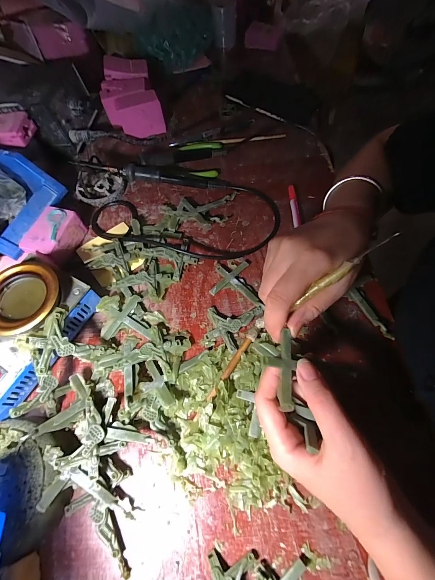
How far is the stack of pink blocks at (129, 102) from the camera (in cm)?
46.2
